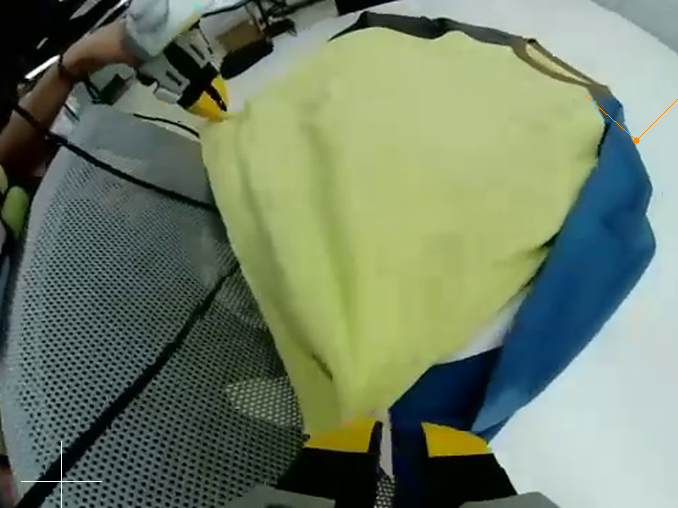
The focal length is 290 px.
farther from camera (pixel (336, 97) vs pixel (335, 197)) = Pixel (336, 97)
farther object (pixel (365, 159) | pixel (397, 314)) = Pixel (365, 159)
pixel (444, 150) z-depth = 19.8cm
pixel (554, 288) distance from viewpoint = 12.8cm
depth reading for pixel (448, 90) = 22.8cm
